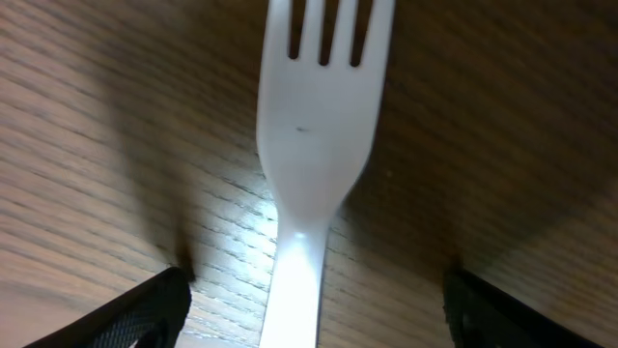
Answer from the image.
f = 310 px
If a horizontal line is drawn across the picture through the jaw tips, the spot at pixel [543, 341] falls below it.
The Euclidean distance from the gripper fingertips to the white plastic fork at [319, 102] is 5.6 cm.
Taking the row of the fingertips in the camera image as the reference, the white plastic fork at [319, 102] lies above it.
